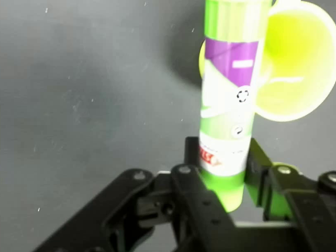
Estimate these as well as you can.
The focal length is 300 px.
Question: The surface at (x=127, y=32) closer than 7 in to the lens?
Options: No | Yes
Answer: No

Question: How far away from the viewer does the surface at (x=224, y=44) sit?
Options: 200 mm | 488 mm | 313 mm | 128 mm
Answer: 128 mm

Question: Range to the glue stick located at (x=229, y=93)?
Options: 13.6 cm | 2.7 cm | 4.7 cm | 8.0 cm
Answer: 13.6 cm

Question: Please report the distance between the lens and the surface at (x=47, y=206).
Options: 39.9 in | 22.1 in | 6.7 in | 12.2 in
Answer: 12.2 in

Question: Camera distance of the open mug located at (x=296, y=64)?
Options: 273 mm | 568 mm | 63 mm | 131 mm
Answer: 273 mm

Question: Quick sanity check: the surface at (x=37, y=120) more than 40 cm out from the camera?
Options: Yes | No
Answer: No

